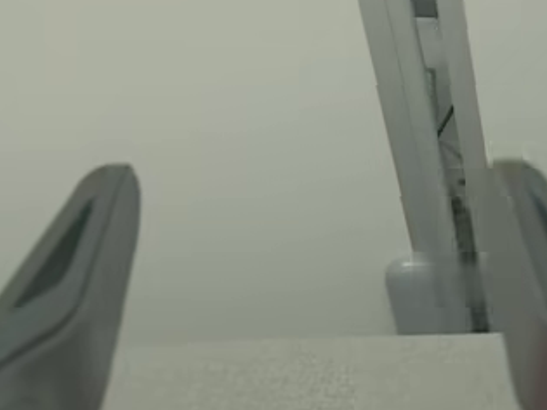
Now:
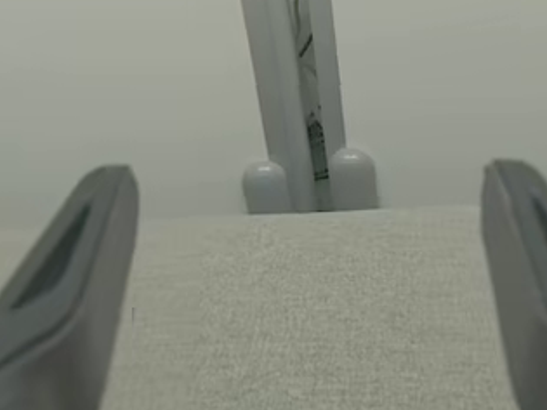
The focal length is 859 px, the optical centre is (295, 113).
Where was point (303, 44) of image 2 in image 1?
[444, 125]
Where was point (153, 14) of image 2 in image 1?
[284, 103]
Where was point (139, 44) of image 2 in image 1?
[271, 134]
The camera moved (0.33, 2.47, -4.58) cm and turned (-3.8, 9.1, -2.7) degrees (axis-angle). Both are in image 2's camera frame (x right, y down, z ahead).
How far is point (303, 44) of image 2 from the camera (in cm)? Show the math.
Same point in image 1: (444, 125)
Lens distortion: small
With the camera's turn undone = (444, 125) rotated by (3.8, -9.1, 2.7) degrees = (307, 72)
Parallax in y = 72 - 44 = 28 px
Pixels from centre = 72 - 113 = -41 px
Depth = (focal length · move down - pixels from centre · move ahead) / parallax = (859 · 2.47 - (-41) · (-4.58)) / 28 = (2121.73 - 187.78) / 28 = 1933.95 / 28 = 69.1 cm
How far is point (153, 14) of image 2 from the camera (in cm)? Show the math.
Same point in image 1: (284, 103)
Lens distortion: small
With the camera's turn undone = (284, 103) rotated by (3.8, -9.1, 2.7) degrees = (148, 41)
Parallax in y = 41 - 14 = 27 px
Pixels from centre = 41 - 113 = -72 px
Depth = (focal length · move down - pixels from centre · move ahead) / parallax = (859 · 2.47 - (-72) · (-4.58)) / 27 = (2121.73 - 329.76) / 27 = 1791.97 / 27 = 66.4 cm
